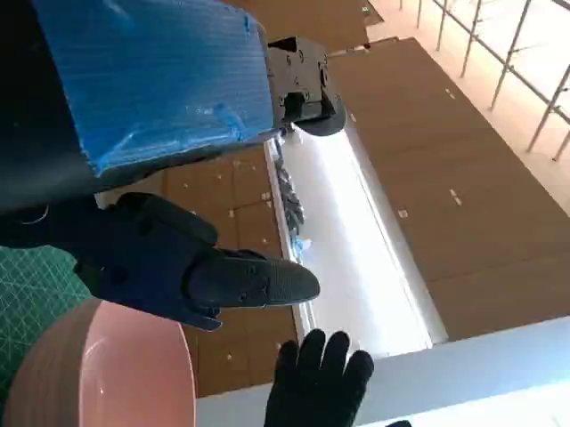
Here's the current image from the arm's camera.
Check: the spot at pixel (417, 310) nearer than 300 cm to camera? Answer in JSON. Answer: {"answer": true}
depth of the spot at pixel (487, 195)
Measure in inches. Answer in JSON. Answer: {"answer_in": 74.0}
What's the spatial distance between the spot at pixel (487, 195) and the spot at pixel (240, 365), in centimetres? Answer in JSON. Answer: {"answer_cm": 154.9}
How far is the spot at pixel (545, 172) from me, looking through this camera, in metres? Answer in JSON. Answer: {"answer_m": 2.183}
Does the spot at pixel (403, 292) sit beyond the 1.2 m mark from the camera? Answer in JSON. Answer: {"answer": true}
